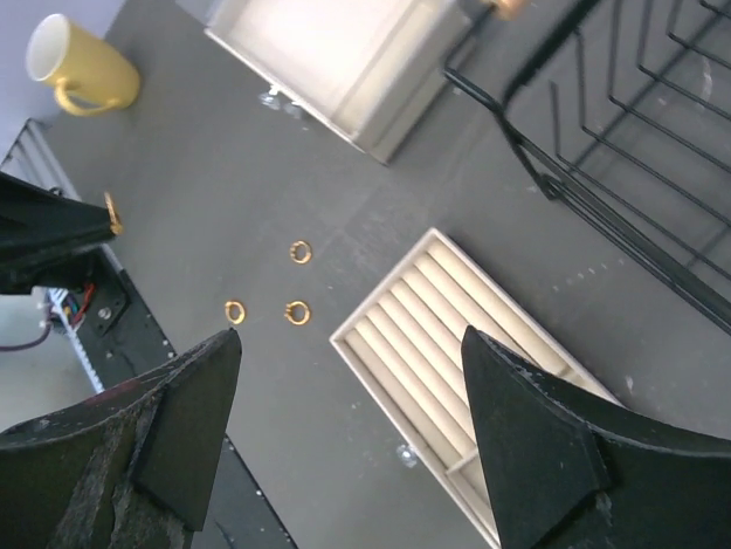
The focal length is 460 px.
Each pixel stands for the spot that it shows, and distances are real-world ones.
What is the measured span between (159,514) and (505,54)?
1.353 ft

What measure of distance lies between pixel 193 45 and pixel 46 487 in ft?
2.060

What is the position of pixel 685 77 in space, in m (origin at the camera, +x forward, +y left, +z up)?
(0.325, -0.228, 0.140)

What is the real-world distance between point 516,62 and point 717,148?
16.3 cm

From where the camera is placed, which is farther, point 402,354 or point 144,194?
point 144,194

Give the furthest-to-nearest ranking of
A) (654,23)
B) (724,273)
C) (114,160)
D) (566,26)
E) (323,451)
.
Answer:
(114,160) → (323,451) → (654,23) → (724,273) → (566,26)

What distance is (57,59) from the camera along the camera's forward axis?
554 millimetres

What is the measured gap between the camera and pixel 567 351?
0.340 metres

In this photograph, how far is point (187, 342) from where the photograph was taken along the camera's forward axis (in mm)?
513

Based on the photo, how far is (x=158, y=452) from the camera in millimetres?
87

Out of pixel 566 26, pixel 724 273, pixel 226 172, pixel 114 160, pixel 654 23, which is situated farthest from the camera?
pixel 114 160

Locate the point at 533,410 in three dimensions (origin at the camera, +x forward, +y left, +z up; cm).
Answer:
(9.1, -3.4, -2.7)

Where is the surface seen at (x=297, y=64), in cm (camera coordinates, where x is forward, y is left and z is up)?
(43.2, 6.4, 19.8)

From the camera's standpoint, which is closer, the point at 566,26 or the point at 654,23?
the point at 566,26

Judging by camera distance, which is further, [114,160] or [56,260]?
[114,160]

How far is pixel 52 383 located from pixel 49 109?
1.438 feet

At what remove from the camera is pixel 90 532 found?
0.066m

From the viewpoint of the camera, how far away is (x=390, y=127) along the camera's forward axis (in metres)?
0.389

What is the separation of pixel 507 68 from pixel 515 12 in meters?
0.216

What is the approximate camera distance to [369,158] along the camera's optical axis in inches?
17.21

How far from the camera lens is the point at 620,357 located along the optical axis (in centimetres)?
32.4

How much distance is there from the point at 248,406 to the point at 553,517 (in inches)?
16.66

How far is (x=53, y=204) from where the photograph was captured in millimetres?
238
